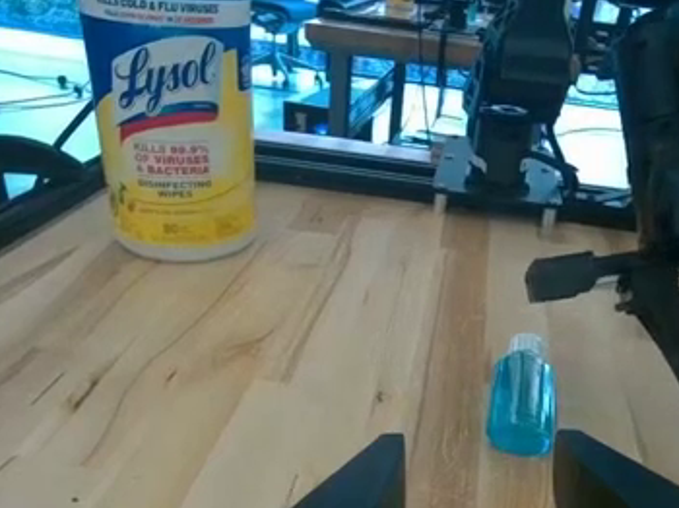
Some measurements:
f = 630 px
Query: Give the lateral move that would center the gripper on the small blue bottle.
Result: right 3.8 centimeters
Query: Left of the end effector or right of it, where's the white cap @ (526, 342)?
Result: right
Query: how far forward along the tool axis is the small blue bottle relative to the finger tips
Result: 19.6 centimeters
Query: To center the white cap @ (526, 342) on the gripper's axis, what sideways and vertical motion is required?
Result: right 4.9 centimeters; down 7.4 centimeters
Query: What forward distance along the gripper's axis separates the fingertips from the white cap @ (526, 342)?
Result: 26.9 centimeters
